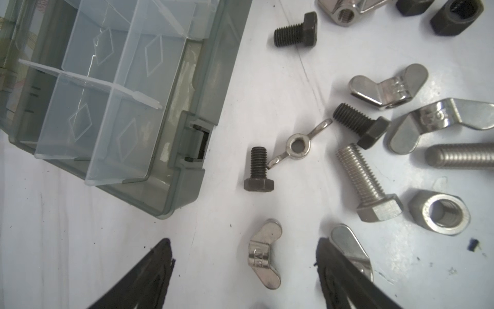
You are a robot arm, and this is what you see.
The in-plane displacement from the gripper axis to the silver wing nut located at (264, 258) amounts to 1.7cm right and 4.3cm down.
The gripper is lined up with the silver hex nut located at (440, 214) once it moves 12.9cm right and 0.2cm up.
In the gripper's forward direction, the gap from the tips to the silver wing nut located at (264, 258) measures 2.3cm.
